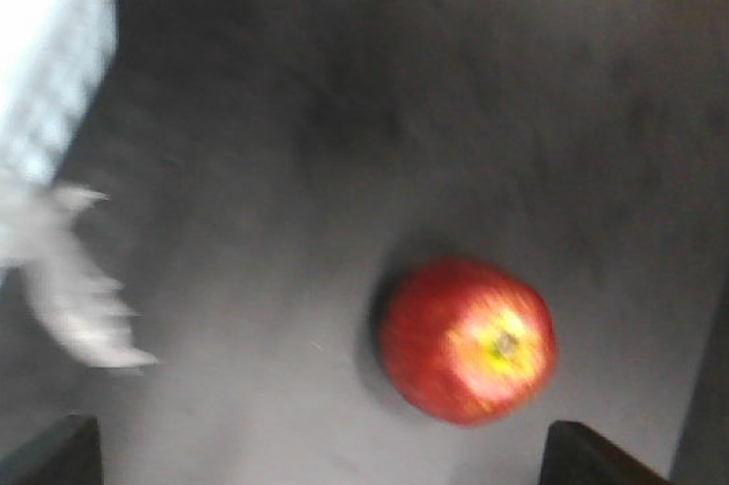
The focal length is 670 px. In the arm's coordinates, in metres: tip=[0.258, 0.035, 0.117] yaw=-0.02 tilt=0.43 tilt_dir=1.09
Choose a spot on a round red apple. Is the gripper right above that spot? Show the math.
Round red apple: pixel (468, 345)
Going straight down, the gripper lands at: (232, 360)
Error right in the image ≈ 0.094 m
Error up in the image ≈ 0.013 m
Image right, in the arm's axes = (cos(yaw), sin(yaw)) = (cos(-0.02), sin(-0.02)) = (1.000, -0.020)
Image up, in the arm's axes = (-sin(yaw), cos(yaw)) = (0.020, 1.000)
Move = error right × image right + error up × image up = 0.094 × (1.000, -0.020) + 0.013 × (0.020, 1.000) = (0.094, 0.011) m
Goal = tip + move = (0.258, 0.035) + (0.094, 0.011) = (0.352, 0.046) m
Length of the move = √(0.094² + 0.011²) = 0.095 m
Lined up (within 0.02 m)? 0.095 ≥ 0.02, so no
